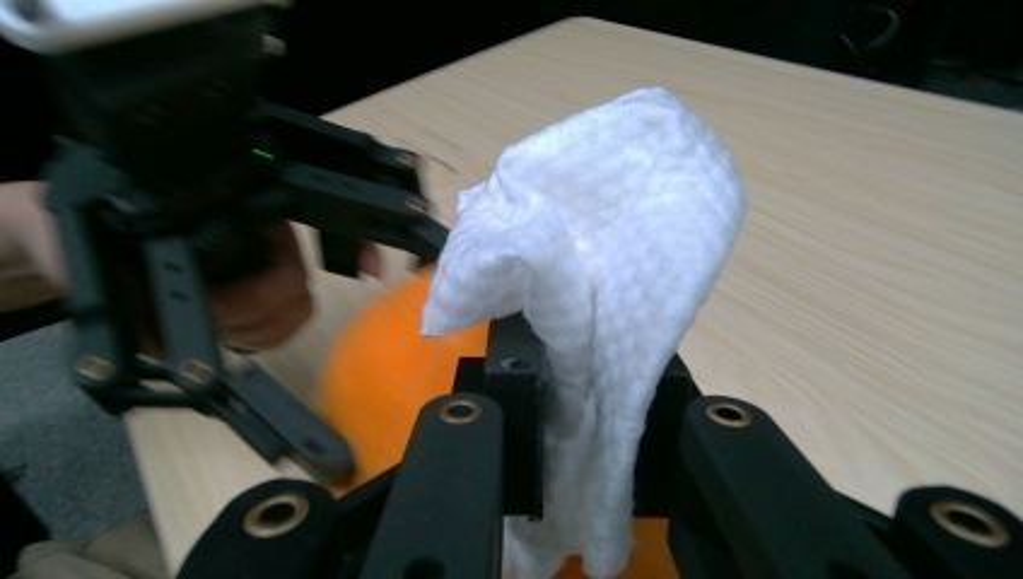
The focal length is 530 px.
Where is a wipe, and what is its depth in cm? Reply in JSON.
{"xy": [594, 232], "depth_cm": 8.4}
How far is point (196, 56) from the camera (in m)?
0.131
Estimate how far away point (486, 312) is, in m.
0.089
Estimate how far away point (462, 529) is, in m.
0.049
